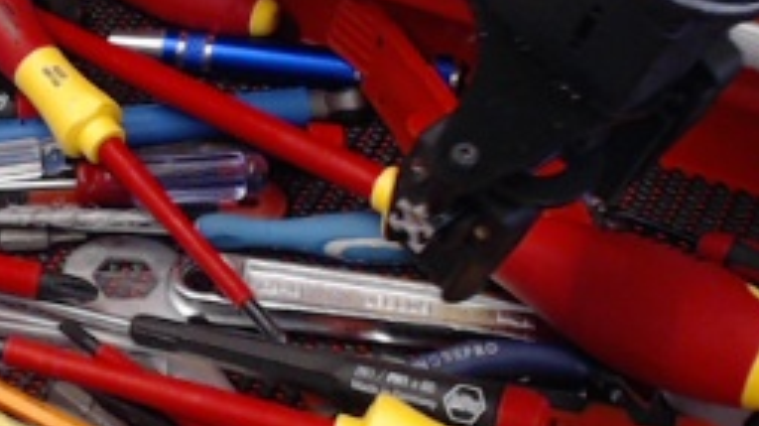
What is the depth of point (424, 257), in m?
0.414
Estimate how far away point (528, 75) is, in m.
0.369
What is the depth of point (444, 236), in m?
0.386
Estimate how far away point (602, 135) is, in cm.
43.6
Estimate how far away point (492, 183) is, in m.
0.369
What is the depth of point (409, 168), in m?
0.383
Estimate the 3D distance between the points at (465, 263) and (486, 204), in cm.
1.9
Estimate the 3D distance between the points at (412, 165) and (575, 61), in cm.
4.0
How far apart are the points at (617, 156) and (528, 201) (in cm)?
7.0
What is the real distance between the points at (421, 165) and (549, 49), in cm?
3.5
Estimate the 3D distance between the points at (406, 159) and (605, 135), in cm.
7.8
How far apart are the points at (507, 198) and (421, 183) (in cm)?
2.0
